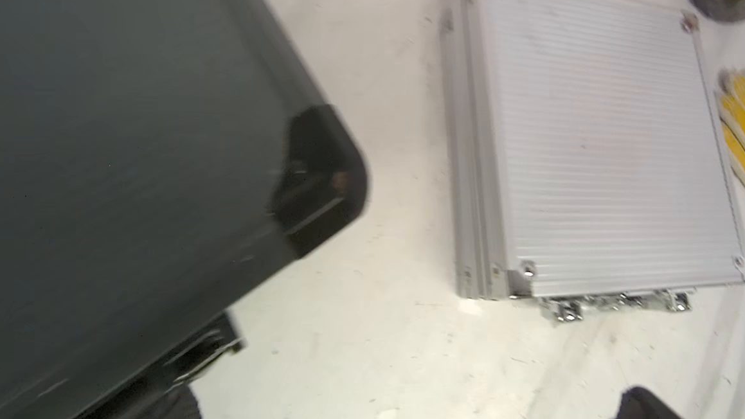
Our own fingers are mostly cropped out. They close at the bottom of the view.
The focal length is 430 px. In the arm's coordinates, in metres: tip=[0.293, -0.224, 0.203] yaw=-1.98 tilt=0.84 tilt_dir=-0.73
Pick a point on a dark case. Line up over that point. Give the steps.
Dark case: at (9, 88)
Going straight down, the gripper lands at: (315, 351)
Gap right in the image ≈ -0.128 m
Gap up in the image ≈ 0.093 m
Image right, in the arm's axes = (cos(yaw), sin(yaw)) = (cos(-1.98), sin(-1.98)) = (-0.398, -0.917)
Image up, in the arm's axes = (-sin(yaw), cos(yaw)) = (0.917, -0.398)
Move = gap right × image right + gap up × image up = -0.128 × (-0.398, -0.917) + 0.093 × (0.917, -0.398) = (0.136, 0.080) m
New position = tip + move = (0.293, -0.224) + (0.136, 0.080) = (0.429, -0.144) m
Length of the move = √(0.136² + 0.080²) = 0.158 m
Already lined up (within 0.02 m)? 0.158 ≥ 0.02, so no
